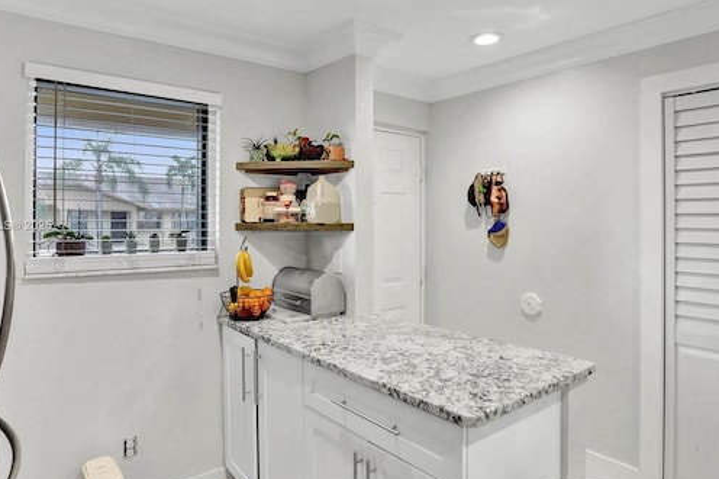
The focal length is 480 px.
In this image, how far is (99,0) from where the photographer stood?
2.07 meters

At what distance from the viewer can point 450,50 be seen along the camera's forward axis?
112 inches

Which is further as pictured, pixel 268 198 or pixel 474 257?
pixel 474 257

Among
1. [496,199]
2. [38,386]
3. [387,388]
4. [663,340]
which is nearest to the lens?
[387,388]

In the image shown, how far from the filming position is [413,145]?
3.57 metres

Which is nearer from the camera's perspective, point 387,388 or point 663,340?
point 387,388

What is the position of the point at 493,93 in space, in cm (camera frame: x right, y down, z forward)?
(87, -95, 318)

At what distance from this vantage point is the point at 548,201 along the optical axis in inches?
115

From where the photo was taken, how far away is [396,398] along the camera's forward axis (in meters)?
1.50

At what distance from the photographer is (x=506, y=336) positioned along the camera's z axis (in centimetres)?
315

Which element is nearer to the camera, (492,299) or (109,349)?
(109,349)

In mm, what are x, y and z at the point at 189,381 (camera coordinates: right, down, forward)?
(-884, 730, 2470)

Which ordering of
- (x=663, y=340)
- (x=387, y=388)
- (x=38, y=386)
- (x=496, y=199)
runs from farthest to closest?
1. (x=496, y=199)
2. (x=663, y=340)
3. (x=38, y=386)
4. (x=387, y=388)

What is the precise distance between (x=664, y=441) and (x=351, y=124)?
224 centimetres

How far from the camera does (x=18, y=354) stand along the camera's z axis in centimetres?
199

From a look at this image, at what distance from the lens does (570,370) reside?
168 centimetres

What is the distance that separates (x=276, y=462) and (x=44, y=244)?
1.41m

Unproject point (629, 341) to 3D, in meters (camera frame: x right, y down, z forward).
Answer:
(1.40, 0.53, 2.61)

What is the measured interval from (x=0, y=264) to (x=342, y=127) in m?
1.73

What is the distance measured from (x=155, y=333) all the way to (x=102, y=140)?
969 millimetres

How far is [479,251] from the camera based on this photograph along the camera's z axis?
328 cm

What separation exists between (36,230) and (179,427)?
3.90 feet

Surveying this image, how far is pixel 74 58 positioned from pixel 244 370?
1649mm
